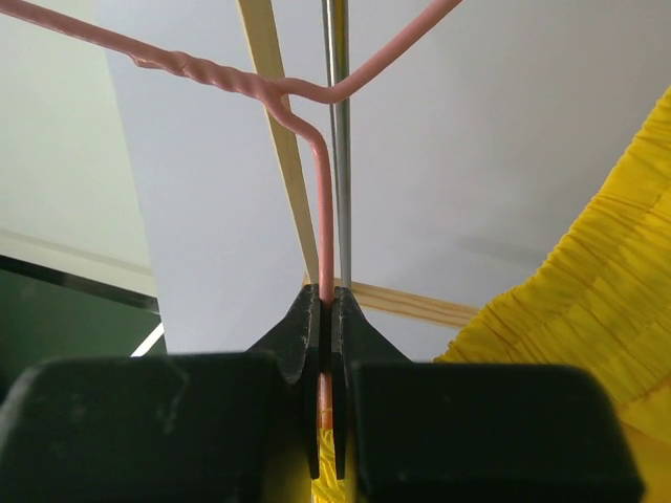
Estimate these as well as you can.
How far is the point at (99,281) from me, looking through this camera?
about 90.2 centimeters
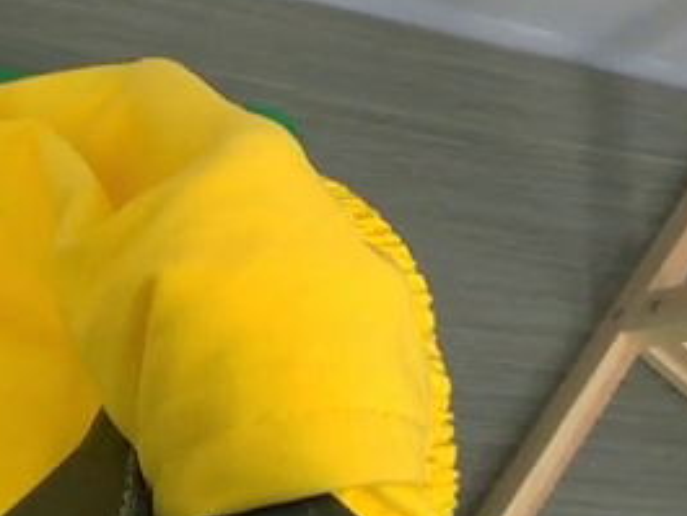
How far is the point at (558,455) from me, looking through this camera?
about 44.3 centimeters
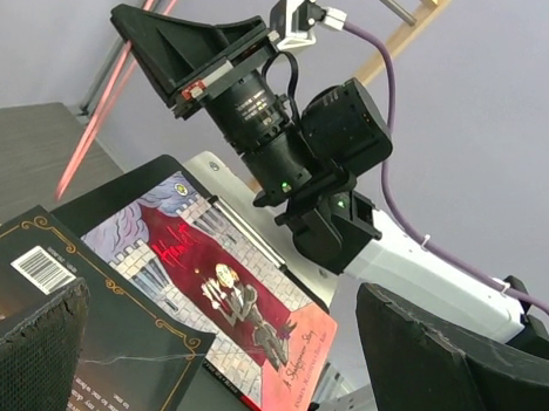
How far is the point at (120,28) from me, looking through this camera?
about 36.5 centimeters
